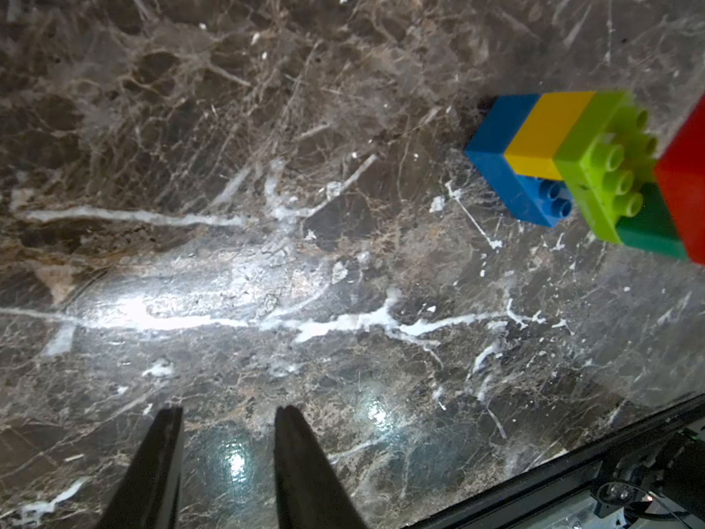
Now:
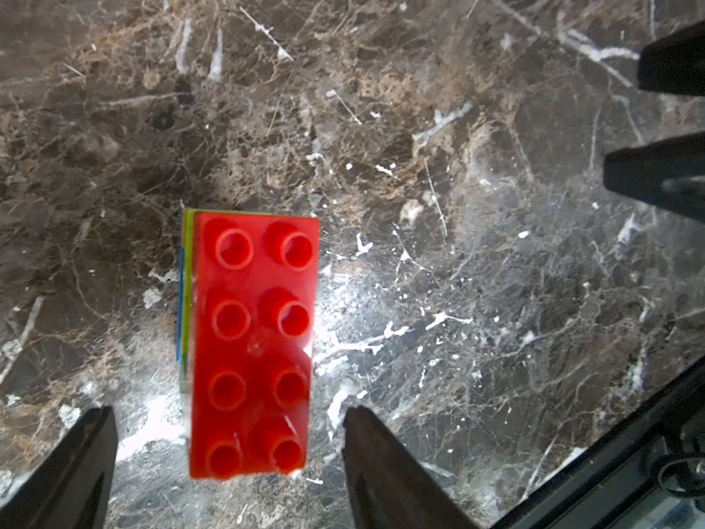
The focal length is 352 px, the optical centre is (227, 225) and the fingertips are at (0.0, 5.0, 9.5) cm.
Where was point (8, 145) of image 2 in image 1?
out of view
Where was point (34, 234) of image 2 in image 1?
[400, 94]
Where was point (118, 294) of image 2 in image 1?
[420, 188]
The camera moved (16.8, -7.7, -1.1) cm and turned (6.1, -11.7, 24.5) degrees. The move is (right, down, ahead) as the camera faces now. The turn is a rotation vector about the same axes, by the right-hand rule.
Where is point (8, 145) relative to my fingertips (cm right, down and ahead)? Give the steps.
In image 1: out of view, so can't triangulate
Depth by eye ≈ 15.5 cm
Right of the camera ≈ -9.7 cm
Down from the camera ≈ -3.3 cm
Offset = (right, down, depth) − fingertips = (-9.7, -3.3, 15.5) − (0.0, 5.0, 9.5) = (-9.7, -8.3, 6.0) cm
Between the fingers? no
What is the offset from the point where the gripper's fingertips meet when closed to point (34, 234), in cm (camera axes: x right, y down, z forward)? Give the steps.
In image 1: (400, 94)
Lens distortion: small
Corrected for the turn = (400, 94) rotated by (-6.1, 11.7, -24.5) degrees = (416, 44)
Parallax in x = 416 − 34 = 382 px
Pixels from centre = 416 − 227 = 189 px
Depth = (focal length × move right − pixels from centre × move ahead) / parallax = (352 × 16.8 − 189 × (-1.1)) / 382 = (5913.6 − (-207.9)) / 382 = 6121.5 / 382 = 16.0 cm
Right of the camera = (x − centre x) × depth / focal length = (34 − 227) × 16.0 / 352 = -8.8 cm
Down from the camera = (y − centre y) × depth / focal length = (234 − 225) × 16.0 / 352 = 0.4 cm
Offset = (right, down, depth) − fingertips = (-8.8, 0.4, 16.0) − (0.0, 5.0, 9.5) = (-8.8, -4.6, 6.5) cm
Between the fingers? no
